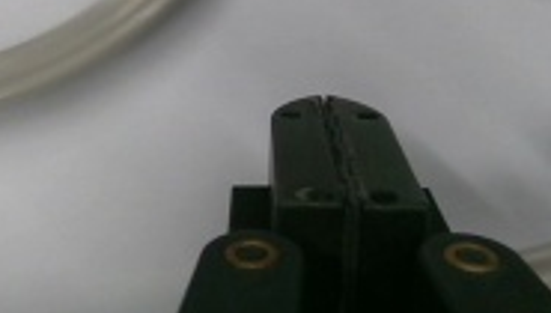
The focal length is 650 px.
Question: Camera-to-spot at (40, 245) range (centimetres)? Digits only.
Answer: 11.8

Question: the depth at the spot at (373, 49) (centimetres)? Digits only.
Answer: 14.0

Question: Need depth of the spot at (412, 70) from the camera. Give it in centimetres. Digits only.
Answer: 13.9

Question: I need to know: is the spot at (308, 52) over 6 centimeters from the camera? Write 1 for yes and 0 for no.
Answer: 1

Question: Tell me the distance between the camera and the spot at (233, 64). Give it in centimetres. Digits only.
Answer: 13.4

